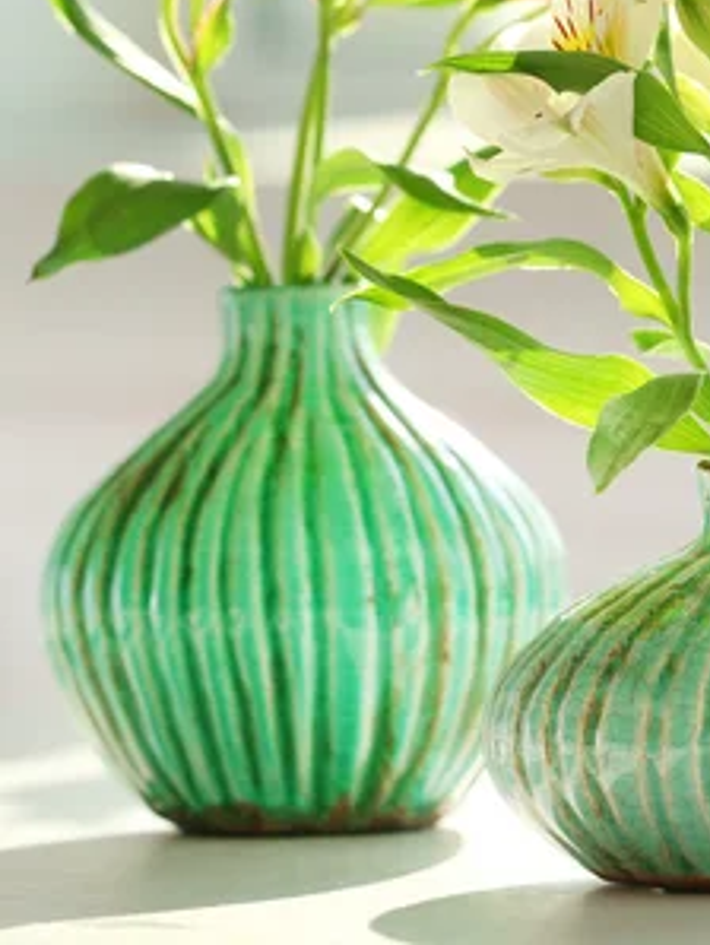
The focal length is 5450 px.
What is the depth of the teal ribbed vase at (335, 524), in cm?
125.9
